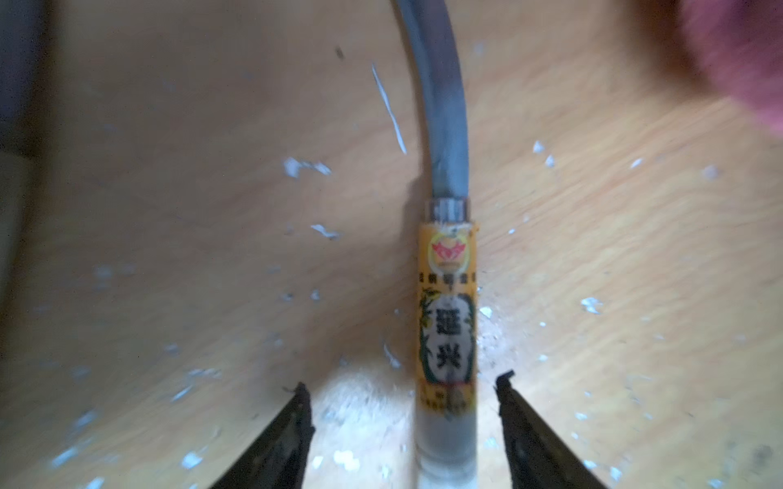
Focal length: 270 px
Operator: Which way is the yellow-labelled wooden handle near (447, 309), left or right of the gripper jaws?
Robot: I'm going with right.
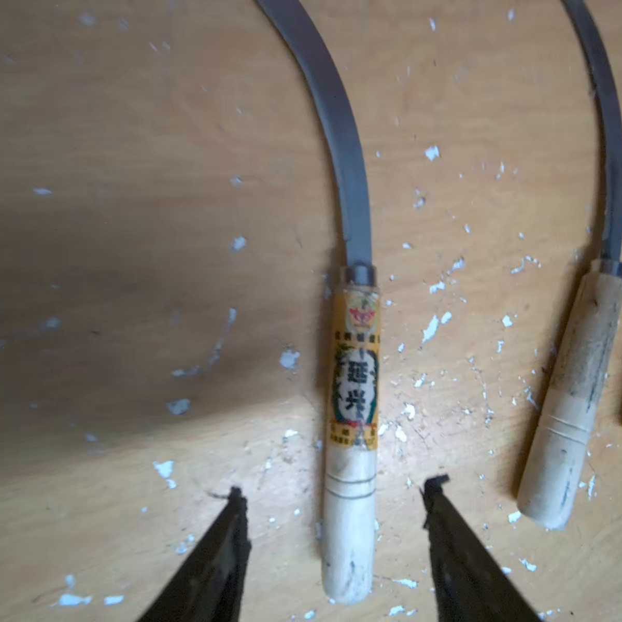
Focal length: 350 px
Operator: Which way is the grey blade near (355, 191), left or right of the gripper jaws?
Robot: I'm going with right.
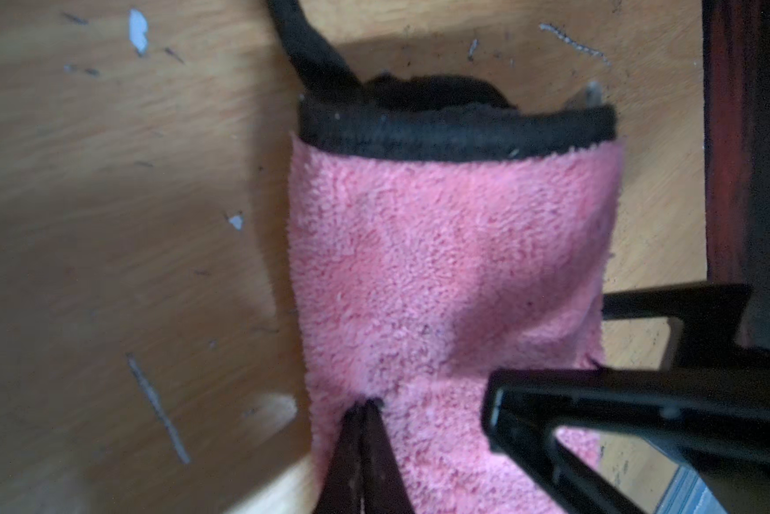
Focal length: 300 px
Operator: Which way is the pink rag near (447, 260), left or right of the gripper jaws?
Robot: I'm going with right.
